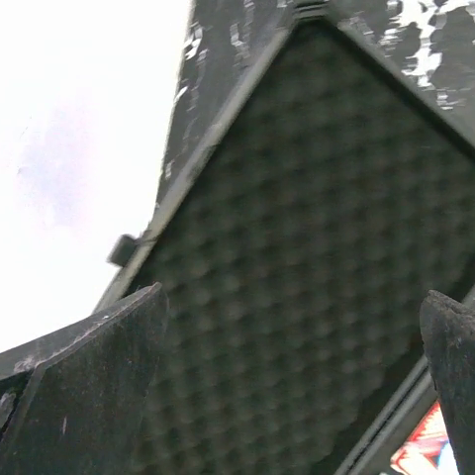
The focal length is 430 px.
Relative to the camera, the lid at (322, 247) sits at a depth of 279 mm.
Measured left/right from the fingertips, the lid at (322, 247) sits 18 mm right.
